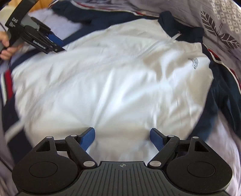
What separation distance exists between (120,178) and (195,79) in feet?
0.789

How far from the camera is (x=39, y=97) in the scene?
6.62 inches

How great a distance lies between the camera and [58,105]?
157mm

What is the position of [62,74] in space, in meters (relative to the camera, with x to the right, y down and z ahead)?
(-0.118, -0.059, 0.193)

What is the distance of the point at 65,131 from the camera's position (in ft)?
0.477

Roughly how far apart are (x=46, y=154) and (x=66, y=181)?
1.19 inches

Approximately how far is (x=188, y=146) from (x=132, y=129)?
3.43 inches

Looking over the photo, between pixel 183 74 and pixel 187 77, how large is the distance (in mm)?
11

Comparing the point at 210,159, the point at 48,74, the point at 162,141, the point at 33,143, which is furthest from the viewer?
the point at 48,74

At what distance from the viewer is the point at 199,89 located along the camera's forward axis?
19.2cm

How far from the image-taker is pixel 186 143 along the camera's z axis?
77 mm

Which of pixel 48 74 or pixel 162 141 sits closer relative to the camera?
pixel 162 141

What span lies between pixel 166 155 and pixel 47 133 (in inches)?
6.37

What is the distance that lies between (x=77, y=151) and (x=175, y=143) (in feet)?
0.241

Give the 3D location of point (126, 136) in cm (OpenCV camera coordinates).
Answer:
(0.5, 4.4, 15.1)

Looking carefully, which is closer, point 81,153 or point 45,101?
point 81,153

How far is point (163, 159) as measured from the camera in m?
0.061

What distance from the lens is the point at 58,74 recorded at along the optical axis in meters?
0.193

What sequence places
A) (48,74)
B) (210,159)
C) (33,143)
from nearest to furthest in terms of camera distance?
(210,159) → (33,143) → (48,74)

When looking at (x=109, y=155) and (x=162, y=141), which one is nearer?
(x=162, y=141)

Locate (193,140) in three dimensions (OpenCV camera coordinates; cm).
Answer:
(5.9, 3.0, 7.7)

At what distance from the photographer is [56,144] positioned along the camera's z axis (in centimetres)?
7.8

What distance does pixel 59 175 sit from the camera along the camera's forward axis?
0.042 metres
